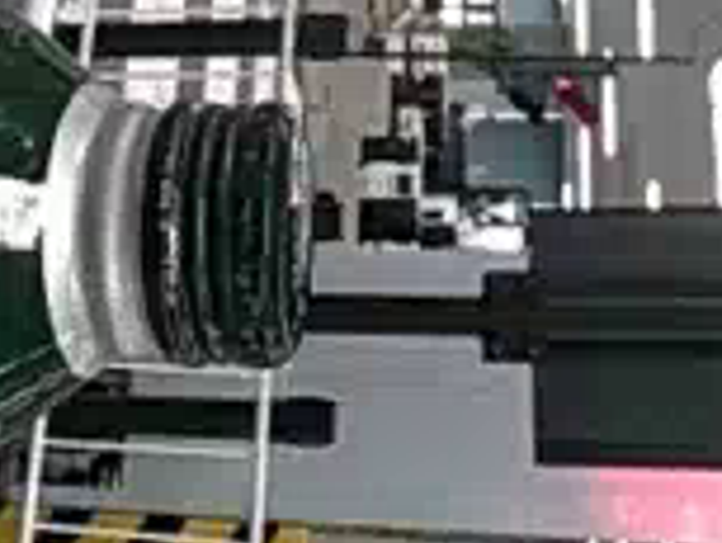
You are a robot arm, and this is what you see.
Need the camera-distance difference: point (403, 153) minus point (639, 356). Approximately 7.2 meters
I'd like the distance from the camera to point (483, 465). Approximately 2.0 meters
For point (346, 507) and point (601, 389), whose distance to the camera is larger? Point (346, 507)
